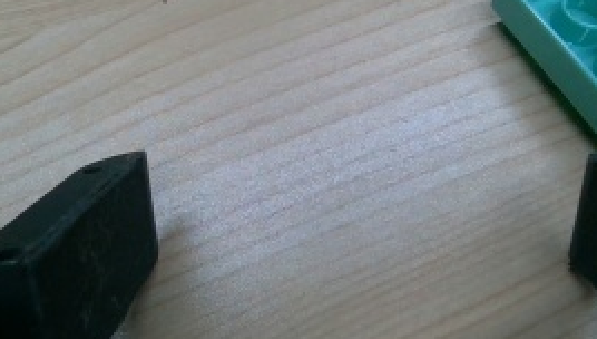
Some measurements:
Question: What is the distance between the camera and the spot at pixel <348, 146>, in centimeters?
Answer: 11.0 cm.

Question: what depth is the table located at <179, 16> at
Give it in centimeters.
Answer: 12.8 cm.

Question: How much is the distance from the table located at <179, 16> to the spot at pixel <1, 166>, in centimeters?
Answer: 5.6 cm.

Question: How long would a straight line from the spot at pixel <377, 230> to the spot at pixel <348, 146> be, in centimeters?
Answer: 2.1 cm.

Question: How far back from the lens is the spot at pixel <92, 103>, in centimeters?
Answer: 11.7 cm.

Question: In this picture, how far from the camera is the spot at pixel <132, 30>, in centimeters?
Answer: 12.7 cm.

